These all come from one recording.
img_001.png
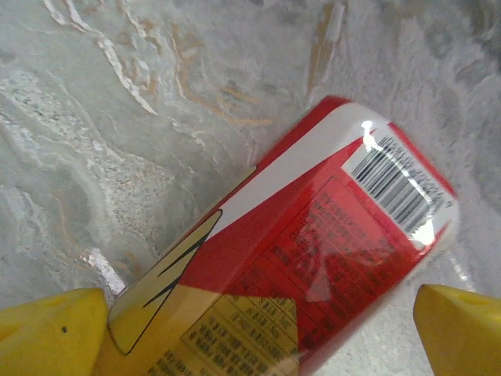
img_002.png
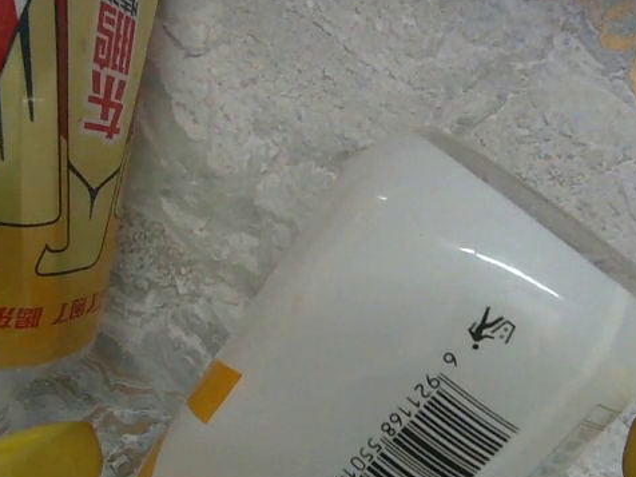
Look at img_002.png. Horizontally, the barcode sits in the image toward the right.
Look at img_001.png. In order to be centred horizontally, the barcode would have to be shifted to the left.
